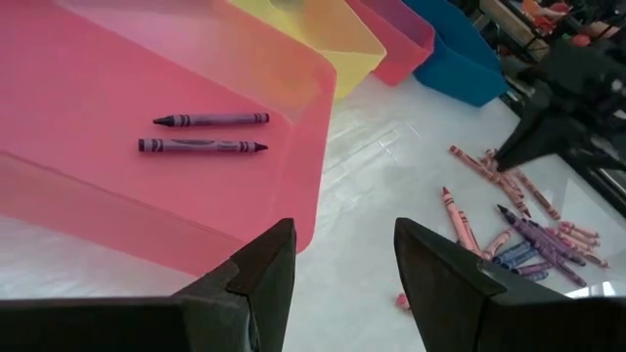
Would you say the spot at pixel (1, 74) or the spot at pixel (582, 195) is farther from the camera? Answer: The spot at pixel (582, 195).
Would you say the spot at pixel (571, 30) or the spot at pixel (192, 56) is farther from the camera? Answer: The spot at pixel (571, 30).
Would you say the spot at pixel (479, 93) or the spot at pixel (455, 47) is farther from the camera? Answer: The spot at pixel (455, 47).
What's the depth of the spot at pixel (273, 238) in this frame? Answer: 8.8 centimeters.
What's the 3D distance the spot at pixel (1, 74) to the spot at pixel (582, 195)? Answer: 84.9 centimeters.
